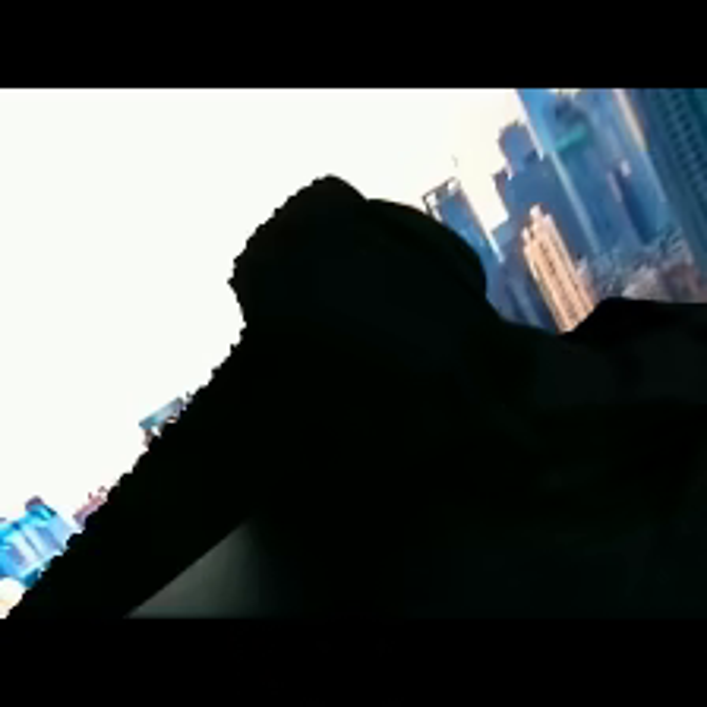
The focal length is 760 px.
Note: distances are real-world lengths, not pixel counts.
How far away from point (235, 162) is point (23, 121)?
0.066 m

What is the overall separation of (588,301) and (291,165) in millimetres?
125

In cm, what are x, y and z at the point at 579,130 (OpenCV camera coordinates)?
(9.4, -8.9, 28.6)

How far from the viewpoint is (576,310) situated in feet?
0.951

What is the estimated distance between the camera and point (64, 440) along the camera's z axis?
0.241 meters

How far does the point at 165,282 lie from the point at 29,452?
2.71 inches

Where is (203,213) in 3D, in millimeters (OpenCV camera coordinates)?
(-41, -50, 249)

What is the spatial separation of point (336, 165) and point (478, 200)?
5.5 centimetres

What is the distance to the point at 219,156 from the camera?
249 millimetres

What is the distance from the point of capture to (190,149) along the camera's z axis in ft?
0.809

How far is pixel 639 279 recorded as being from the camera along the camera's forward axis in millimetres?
297

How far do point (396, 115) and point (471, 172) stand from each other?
0.035 metres

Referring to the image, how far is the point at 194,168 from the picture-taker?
0.811 ft

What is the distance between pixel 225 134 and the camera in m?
0.249

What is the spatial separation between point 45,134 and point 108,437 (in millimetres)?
97

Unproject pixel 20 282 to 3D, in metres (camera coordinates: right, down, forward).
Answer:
(-0.096, -0.026, 0.235)

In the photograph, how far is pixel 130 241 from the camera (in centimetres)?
24.3

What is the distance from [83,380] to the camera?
0.793ft
